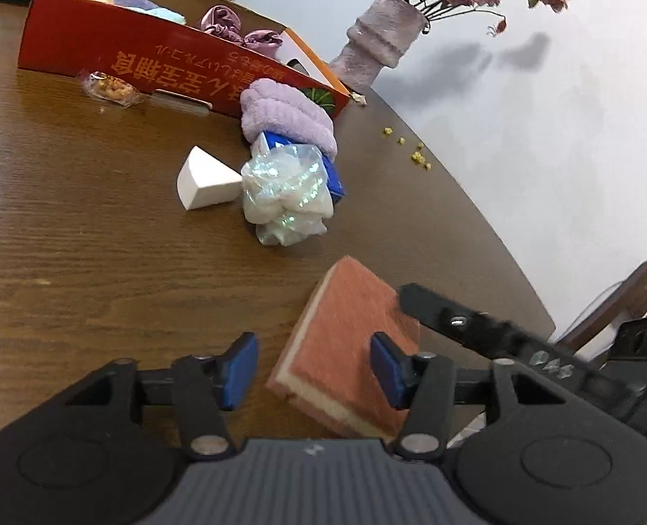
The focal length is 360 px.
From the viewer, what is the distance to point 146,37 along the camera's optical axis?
0.691ft

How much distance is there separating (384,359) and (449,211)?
0.48 metres

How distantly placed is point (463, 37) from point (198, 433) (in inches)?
38.09

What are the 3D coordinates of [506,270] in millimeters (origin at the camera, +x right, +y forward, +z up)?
(317, 571, -15)

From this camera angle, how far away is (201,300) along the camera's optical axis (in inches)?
6.95

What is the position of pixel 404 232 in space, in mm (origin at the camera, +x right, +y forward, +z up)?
(89, 387, 33)

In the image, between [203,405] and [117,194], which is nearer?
[203,405]

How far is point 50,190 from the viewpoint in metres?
0.15

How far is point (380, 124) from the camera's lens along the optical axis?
2.161 feet

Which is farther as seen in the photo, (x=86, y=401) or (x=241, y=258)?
(x=241, y=258)

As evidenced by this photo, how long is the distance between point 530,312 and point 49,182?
0.64 m

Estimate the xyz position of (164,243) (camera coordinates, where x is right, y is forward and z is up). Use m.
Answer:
(-0.086, 0.182, 0.010)

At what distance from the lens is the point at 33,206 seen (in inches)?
5.45

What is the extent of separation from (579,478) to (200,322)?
16.4cm

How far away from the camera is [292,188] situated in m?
0.21

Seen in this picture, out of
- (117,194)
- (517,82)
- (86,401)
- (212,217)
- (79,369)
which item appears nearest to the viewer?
(86,401)

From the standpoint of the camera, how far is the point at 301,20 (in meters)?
1.19

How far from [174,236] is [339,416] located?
0.425 ft

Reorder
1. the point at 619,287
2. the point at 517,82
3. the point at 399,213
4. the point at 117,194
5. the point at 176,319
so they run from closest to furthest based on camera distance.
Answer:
the point at 176,319
the point at 117,194
the point at 399,213
the point at 619,287
the point at 517,82

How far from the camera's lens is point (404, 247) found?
0.36 m

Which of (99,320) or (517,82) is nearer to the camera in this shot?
(99,320)

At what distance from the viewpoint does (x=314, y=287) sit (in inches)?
9.30

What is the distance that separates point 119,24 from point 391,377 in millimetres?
285
